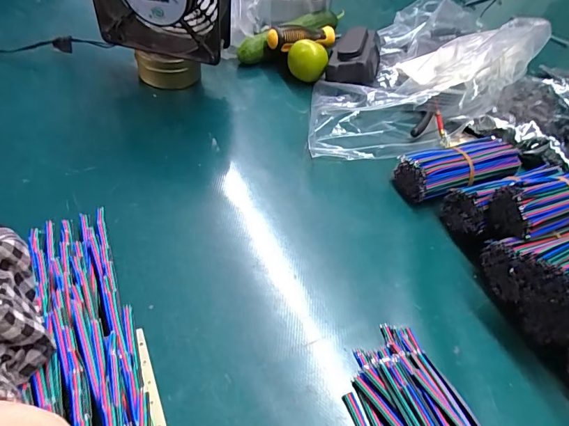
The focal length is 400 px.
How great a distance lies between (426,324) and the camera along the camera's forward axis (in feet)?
0.897

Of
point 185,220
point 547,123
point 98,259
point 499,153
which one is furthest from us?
point 547,123

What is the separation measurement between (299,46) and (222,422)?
0.362 meters

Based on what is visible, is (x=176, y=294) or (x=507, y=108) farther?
(x=507, y=108)

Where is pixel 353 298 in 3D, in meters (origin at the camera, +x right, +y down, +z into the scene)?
(0.047, 0.060, 0.279)

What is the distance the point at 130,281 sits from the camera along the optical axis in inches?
10.61

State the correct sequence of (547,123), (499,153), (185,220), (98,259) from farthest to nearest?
(547,123) → (499,153) → (185,220) → (98,259)

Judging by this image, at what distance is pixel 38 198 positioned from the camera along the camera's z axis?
0.312 meters

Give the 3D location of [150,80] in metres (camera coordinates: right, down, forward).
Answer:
(-0.137, -0.136, 0.412)

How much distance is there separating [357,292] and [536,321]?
0.396ft

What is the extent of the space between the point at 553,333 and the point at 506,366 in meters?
0.039

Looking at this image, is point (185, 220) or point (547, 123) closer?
point (185, 220)

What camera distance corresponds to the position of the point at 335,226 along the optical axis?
0.318 m

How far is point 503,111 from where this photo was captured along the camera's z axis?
0.410 meters

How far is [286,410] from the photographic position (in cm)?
22.8

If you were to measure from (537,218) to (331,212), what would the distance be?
5.65 inches

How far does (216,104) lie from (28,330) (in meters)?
0.298

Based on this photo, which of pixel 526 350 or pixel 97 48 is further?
pixel 97 48

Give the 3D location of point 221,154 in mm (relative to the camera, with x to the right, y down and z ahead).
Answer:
(-57, -53, 364)

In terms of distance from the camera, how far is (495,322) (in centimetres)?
28.2

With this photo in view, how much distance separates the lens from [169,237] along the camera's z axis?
0.983ft

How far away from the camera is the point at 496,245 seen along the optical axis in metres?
0.284

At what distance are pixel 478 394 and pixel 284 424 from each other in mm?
120
